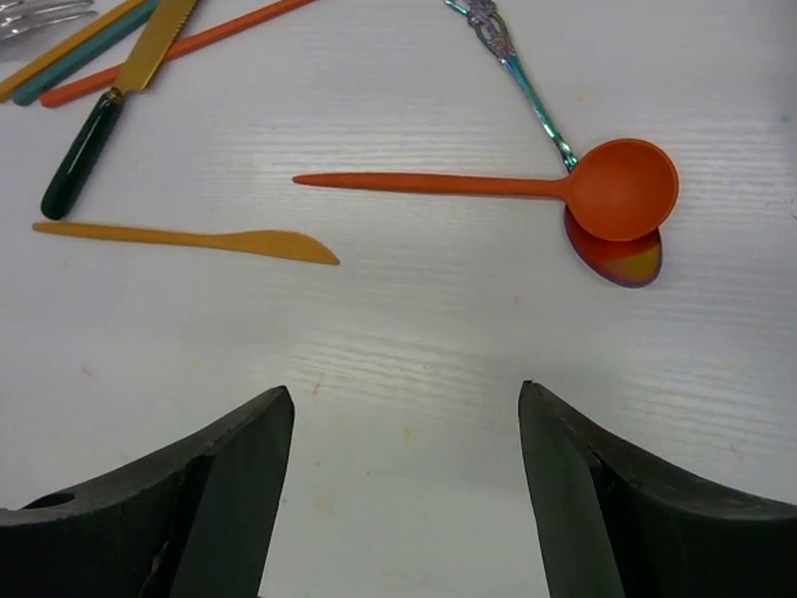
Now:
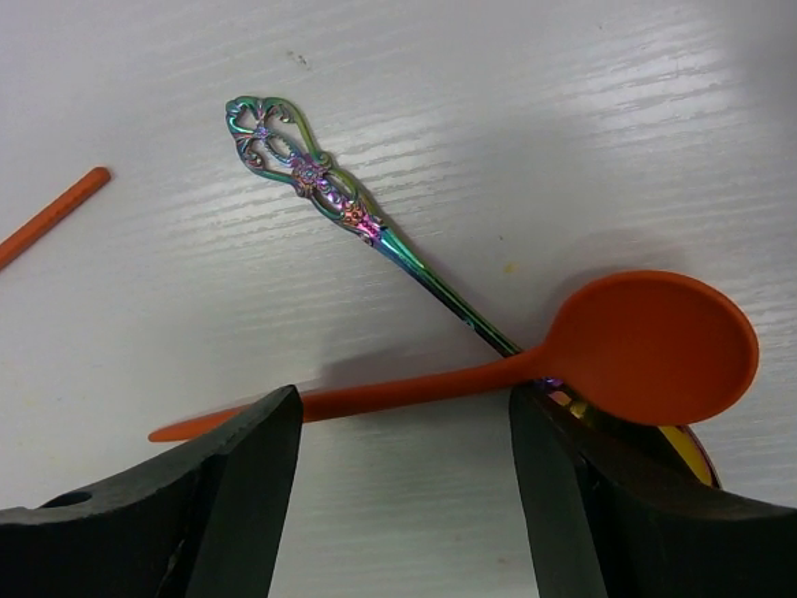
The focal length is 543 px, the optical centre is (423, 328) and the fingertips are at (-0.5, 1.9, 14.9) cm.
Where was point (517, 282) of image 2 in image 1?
[582, 111]
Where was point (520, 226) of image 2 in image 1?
[594, 75]
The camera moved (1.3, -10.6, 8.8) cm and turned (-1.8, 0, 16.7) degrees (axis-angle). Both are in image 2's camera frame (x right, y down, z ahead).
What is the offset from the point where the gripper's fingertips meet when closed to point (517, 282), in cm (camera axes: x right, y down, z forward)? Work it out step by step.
In image 1: (582, 111)
Lens distortion: small
With the camera's turn undone = (582, 111) rotated by (1.8, 0, -16.7) degrees = (512, 54)
Parallax in y = 54 − 282 = -228 px
Pixels from centre = 54 − 328 = -274 px
Depth = (focal length × move down − pixels from centre × move ahead) / parallax = (543 × (-10.6) − (-274) × 8.8) / (-228) = (-5755.8 − (-2411.2)) / (-228) = -3344.6 / (-228) = 14.7 cm
Right of the camera = (x − centre x) × depth / focal length = (517 − 423) × 14.7 / 543 = 2.5 cm
Down from the camera = (y − centre y) × depth / focal length = (282 − 328) × 14.7 / 543 = -1.2 cm
From the fingertips = (right, down, depth) − fingertips = (2.5, -1.2, 14.7) − (-0.5, 1.9, 14.9) = (3.0, -3.1, -0.2) cm
Between the fingers? no
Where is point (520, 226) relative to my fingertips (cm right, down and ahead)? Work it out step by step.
In image 1: (594, 75)
Lens distortion: small
With the camera's turn undone = (594, 75) rotated by (1.8, 0, -16.7) degrees = (513, 15)
Parallax in y = 15 − 226 = -211 px
Pixels from centre = 15 − 328 = -313 px
Depth = (focal length × move down − pixels from centre × move ahead) / parallax = (543 × (-10.6) − (-313) × 8.8) / (-211) = (-5755.8 − (-2754.4)) / (-211) = -3001.4 / (-211) = 14.2 cm
Right of the camera = (x − centre x) × depth / focal length = (520 − 423) × 14.2 / 543 = 2.5 cm
Down from the camera = (y − centre y) × depth / focal length = (226 − 328) × 14.2 / 543 = -2.7 cm
From the fingertips = (right, down, depth) − fingertips = (2.5, -2.7, 14.2) − (-0.5, 1.9, 14.9) = (3.0, -4.6, -0.7) cm
Between the fingers? no
